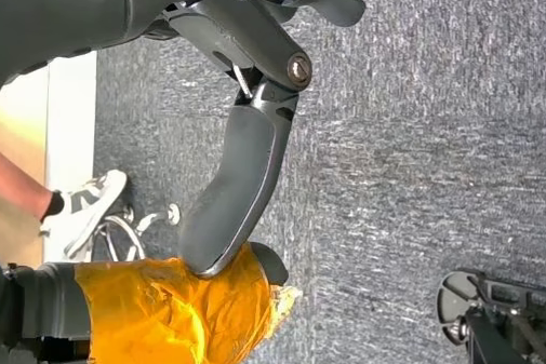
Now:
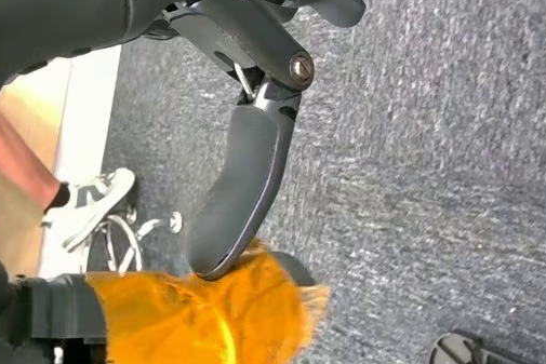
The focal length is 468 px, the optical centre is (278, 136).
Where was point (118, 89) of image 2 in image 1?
[99, 93]
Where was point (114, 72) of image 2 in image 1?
[94, 79]
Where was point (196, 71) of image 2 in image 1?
[174, 63]
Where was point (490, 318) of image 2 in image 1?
[489, 251]
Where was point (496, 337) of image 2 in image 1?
[498, 269]
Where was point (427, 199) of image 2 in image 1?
[415, 147]
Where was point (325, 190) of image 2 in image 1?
[316, 157]
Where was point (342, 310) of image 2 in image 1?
[347, 270]
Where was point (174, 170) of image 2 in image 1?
[165, 163]
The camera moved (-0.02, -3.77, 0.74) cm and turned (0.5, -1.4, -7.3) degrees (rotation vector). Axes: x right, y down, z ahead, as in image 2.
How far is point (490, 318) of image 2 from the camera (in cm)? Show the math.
Same point in image 1: (489, 251)
Lens distortion: small
With the camera's turn undone = (489, 251) rotated by (-0.5, 1.4, 7.3) degrees = (487, 284)
Shift in y = 284 - 318 = -34 px
Pixels from centre = 284 - 136 = 148 px
Depth = (focal length * move down - pixels from centre * move ahead) / shift = (468 * (-3.77) - 148 * 0.74) / (-34) = (-1764.36 - 109.52) / (-34) = -1873.88 / (-34) = 55.1 cm
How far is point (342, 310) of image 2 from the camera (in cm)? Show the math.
Same point in image 1: (347, 270)
Lens distortion: small
With the camera's turn undone = (347, 270) rotated by (-0.5, 1.4, 7.3) degrees = (341, 283)
Shift in y = 283 - 310 = -27 px
Pixels from centre = 283 - 136 = 147 px
Depth = (focal length * move down - pixels from centre * move ahead) / shift = (468 * (-3.77) - 147 * 0.74) / (-27) = (-1764.36 - 108.78) / (-27) = -1873.14 / (-27) = 69.4 cm
